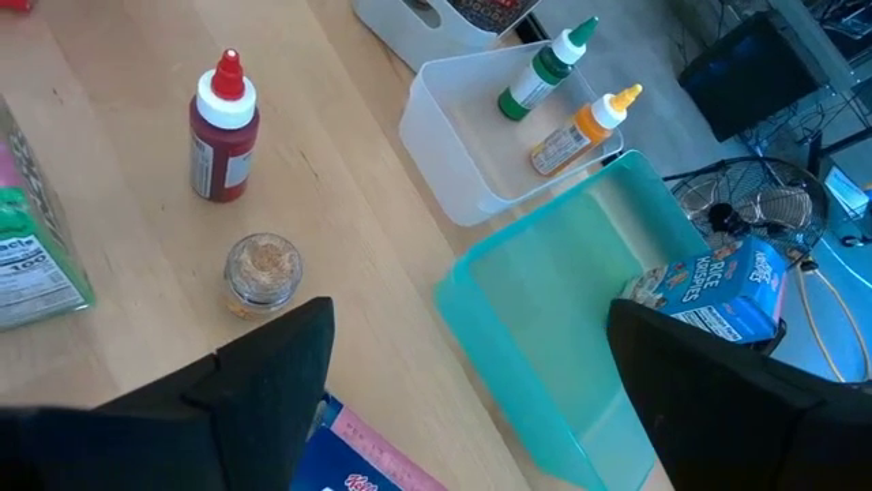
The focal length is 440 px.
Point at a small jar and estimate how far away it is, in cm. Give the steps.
Position in the image: (262, 273)
Endpoints: (262, 233), (262, 311)
Span in pixels = 311 − 233 = 78 px
True span ≈ 4.4 cm
Depth = focal length × true span / span in pixels = 440 × 4.4 / 78 = 24.8 cm
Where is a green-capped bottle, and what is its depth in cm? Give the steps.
Position in the image: (545, 68)
Endpoints: (536, 52), (562, 79)
Span in pixels = √((562 − 536)² + (79 − 52)²) = 37 px
True span ≈ 3.5 cm
Depth = focal length × true span / span in pixels = 440 × 3.5 / 37 = 41.6 cm
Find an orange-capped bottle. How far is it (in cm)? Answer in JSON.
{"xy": [583, 134], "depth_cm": 39.1}
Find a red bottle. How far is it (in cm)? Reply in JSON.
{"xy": [222, 126], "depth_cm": 22.5}
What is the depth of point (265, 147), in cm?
32.4
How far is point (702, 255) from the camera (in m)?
0.381
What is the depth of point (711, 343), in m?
0.079
